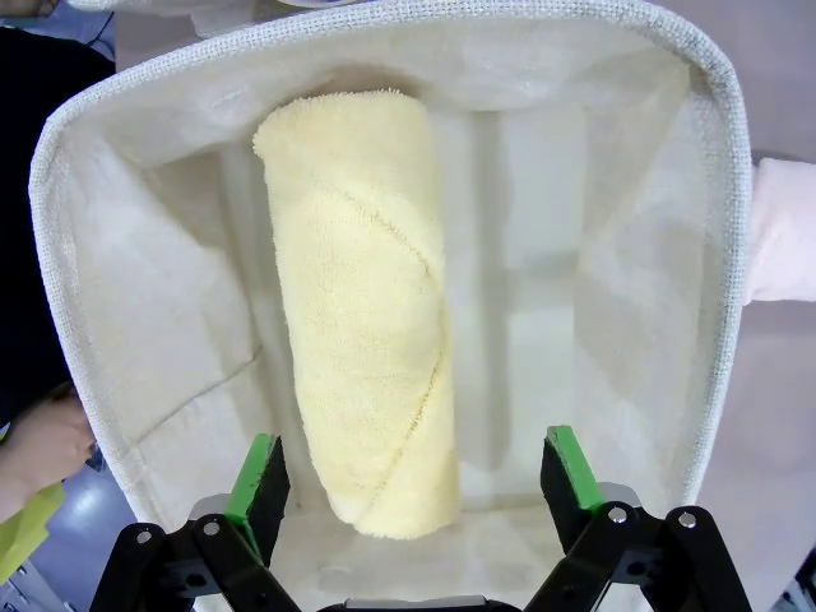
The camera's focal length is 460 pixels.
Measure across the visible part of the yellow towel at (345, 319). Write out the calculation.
True span ≈ 6.2 cm
Edges: (290, 328), (444, 305)
Span in the image = √((444 − 290)² + (328 − 305)²) = 156 px
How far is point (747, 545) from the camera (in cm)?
31.3
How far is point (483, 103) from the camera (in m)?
0.18
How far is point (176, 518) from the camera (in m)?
0.18
